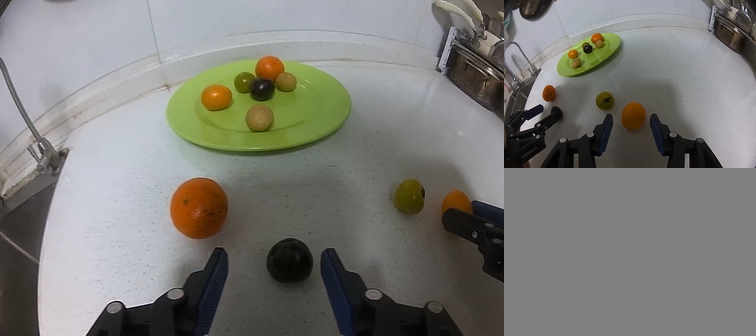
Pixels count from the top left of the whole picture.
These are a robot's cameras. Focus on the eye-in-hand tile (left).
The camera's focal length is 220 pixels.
| the dark round fruit near (290,260) - width | 0.03 metres |
| the green plate near (312,127) depth (from camera) | 0.20 metres |
